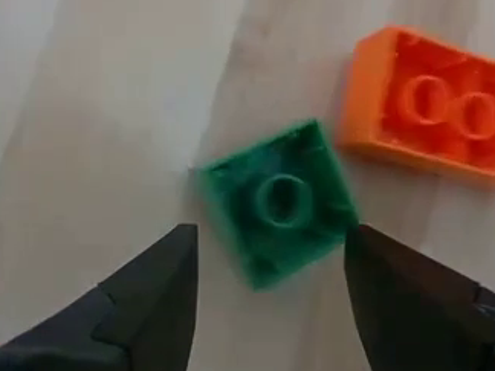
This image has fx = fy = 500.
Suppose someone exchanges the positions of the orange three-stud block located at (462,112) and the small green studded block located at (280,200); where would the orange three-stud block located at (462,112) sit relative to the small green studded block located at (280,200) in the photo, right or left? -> left
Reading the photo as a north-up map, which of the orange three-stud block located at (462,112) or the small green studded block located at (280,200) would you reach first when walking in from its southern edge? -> the small green studded block
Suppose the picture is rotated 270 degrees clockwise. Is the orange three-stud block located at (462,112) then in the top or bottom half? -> top
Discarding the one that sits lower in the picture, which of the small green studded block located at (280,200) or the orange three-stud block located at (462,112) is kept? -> the orange three-stud block
